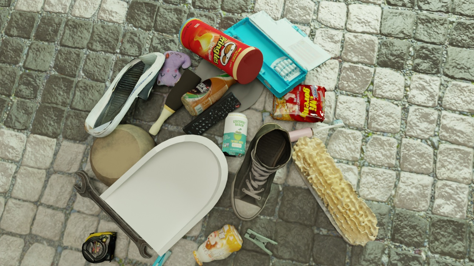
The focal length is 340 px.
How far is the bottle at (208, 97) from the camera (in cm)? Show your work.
Edges: (186, 109), (230, 76)
True span parallel to the image plane ≈ 13.4 cm
Span in pixels = √((230 - 186)² + (109 - 76)²) = 55 px
Distance = focal length × true span / span in pixels = 340 × 13.4 / 55 = 82.8 cm
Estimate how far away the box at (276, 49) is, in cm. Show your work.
Edges: (247, 16), (303, 81)
True span parallel to the image plane ≈ 21.2 cm
Span in pixels = √((303 - 247)² + (81 - 16)²) = 86 px
Distance = focal length × true span / span in pixels = 340 × 21.2 / 86 = 83.8 cm
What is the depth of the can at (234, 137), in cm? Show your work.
Edges: (237, 112), (232, 156)
True span parallel to the image plane ≈ 10.6 cm
Span in pixels = √((237 - 232)² + (156 - 112)²) = 44 px
Distance = focal length × true span / span in pixels = 340 × 10.6 / 44 = 81.9 cm
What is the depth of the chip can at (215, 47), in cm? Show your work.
Edges: (179, 31), (259, 71)
True span parallel to the image plane ≈ 21.4 cm
Span in pixels = √((259 - 179)² + (71 - 31)²) = 89 px
Distance = focal length × true span / span in pixels = 340 × 21.4 / 89 = 81.8 cm
